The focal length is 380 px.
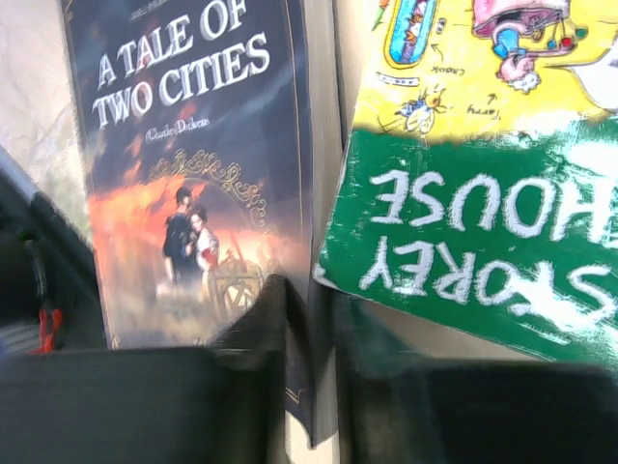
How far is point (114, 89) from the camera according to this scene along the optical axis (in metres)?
0.177

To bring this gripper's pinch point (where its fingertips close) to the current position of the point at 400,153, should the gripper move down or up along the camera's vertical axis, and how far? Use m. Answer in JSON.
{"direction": "up", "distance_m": 0.041}

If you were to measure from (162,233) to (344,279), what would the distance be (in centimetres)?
9.5

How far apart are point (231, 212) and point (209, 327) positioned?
0.166 ft

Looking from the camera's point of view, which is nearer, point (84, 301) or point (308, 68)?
point (308, 68)

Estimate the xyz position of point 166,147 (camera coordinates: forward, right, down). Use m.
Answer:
(0.162, -0.064, -0.039)

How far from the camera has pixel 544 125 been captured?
89 mm

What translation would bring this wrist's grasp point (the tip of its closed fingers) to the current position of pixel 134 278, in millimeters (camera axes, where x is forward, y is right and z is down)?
(35, -87, 2)

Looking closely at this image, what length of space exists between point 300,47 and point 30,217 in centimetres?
23.7

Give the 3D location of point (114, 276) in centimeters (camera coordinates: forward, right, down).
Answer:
(19.4, -10.4, 2.0)

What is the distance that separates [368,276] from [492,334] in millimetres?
36

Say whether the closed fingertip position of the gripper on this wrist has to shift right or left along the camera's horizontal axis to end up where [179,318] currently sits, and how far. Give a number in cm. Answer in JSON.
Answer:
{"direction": "left", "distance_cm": 6.0}

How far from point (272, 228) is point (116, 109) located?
10.5 centimetres

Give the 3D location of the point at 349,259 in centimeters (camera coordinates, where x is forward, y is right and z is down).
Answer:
(11.4, 1.0, 0.6)

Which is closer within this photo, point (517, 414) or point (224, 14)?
point (517, 414)

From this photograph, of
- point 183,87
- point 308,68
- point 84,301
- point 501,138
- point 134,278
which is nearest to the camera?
point 501,138

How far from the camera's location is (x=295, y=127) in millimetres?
130

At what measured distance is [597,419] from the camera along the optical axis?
0.030 metres

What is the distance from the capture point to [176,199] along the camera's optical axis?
0.533 feet

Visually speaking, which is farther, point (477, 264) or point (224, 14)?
point (224, 14)

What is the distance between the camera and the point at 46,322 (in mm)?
257

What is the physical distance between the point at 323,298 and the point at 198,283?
0.062 meters

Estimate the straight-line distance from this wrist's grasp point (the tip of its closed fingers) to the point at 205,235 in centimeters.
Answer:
4.9

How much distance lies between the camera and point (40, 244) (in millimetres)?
247

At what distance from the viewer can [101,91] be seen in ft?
0.598

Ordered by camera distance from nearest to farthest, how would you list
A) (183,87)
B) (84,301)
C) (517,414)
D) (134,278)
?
1. (517,414)
2. (183,87)
3. (134,278)
4. (84,301)

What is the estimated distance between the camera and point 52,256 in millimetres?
247
